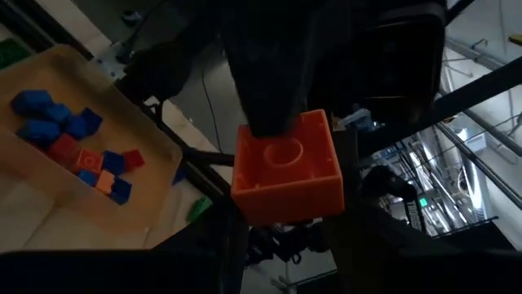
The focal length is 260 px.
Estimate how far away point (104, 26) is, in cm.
190.2
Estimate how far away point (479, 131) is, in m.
3.52
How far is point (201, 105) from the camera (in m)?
2.62
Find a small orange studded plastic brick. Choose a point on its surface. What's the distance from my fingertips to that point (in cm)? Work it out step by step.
Where the fingertips would meet: at (287, 195), depth ~ 11.0 cm
Small orange studded plastic brick: at (287, 179), depth ~ 8.0 cm
Forward = object depth - fingertip depth = 8.0 - 11.0 = -3.0 cm
Right of the fingertips ~ -0.3 cm
Down from the fingertips ~ -1.0 cm
Straight-line distance = sqrt(forward**2 + right**2 + down**2) = sqrt((-3.0)**2 + (-0.3)**2 + (-1.0)**2) = 3.2 cm
